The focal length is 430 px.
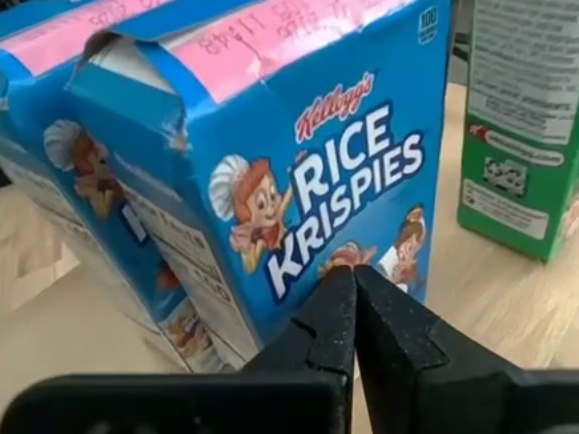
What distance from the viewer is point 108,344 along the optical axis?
0.614 ft

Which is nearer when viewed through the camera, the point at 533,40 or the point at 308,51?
the point at 308,51

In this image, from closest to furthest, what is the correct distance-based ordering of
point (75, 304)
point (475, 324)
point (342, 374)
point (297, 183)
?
1. point (342, 374)
2. point (297, 183)
3. point (475, 324)
4. point (75, 304)

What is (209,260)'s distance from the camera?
0.277ft

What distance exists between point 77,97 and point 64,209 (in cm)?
3.9

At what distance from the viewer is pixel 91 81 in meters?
0.07

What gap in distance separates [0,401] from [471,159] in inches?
8.18

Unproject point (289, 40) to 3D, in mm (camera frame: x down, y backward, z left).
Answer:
(-29, -70, 0)

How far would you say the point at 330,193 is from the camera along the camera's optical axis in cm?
9.2

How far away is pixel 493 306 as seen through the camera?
16.4 cm

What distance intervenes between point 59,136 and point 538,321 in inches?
6.49

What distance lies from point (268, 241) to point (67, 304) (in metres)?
0.16

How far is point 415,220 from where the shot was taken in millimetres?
127

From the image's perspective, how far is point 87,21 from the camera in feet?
0.31

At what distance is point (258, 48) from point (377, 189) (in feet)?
0.16

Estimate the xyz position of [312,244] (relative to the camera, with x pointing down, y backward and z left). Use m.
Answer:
(0.006, -0.095, -0.005)

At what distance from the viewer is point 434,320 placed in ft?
0.24

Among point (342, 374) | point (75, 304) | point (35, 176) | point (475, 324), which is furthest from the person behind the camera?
point (75, 304)

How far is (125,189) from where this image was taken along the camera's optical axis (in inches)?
3.56

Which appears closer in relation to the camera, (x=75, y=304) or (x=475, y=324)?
(x=475, y=324)

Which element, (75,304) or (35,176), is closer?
(35,176)

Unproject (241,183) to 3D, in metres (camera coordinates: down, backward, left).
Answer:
(-0.006, -0.072, 0.008)

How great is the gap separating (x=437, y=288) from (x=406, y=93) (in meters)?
0.10
